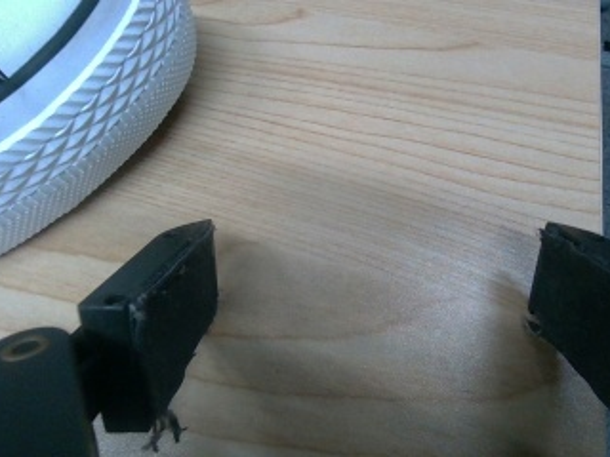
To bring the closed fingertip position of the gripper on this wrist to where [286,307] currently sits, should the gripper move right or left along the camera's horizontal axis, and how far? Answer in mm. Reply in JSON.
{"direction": "left", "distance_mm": 21}

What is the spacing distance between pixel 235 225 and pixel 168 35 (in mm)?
53

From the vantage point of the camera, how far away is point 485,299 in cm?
10.2

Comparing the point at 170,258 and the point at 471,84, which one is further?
the point at 471,84

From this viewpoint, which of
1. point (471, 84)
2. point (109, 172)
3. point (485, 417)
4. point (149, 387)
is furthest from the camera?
point (471, 84)

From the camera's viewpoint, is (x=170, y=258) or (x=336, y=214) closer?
(x=170, y=258)

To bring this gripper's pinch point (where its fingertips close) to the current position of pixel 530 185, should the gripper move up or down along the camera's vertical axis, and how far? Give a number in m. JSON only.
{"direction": "up", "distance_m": 0.019}

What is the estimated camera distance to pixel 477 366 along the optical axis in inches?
3.72

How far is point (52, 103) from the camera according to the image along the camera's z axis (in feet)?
0.31

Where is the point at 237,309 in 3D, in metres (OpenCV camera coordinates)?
(-0.017, 0.020, 0.105)

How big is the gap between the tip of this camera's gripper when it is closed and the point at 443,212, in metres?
0.03

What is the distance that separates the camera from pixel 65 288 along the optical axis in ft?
0.36

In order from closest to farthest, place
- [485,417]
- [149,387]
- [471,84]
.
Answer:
[149,387] < [485,417] < [471,84]

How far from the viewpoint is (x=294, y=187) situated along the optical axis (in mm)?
121

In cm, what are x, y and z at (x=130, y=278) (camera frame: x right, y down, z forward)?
(-2.9, 0.8, 7.0)

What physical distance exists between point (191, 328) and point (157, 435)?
0.03 meters

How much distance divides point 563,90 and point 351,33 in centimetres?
7.7

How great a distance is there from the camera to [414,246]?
11.0cm

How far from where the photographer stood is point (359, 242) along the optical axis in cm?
11.2

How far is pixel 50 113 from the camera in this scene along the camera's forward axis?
9.6 cm

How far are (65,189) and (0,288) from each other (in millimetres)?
31

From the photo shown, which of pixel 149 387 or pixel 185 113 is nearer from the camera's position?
pixel 149 387

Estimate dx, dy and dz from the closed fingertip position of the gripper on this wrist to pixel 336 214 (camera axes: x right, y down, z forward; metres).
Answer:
(-0.008, -0.010, 0.005)

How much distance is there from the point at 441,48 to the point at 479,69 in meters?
0.02

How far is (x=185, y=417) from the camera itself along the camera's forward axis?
9.4cm

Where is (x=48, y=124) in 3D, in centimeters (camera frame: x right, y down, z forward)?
(-5.7, -2.3, 9.7)

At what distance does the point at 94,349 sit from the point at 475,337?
0.08m
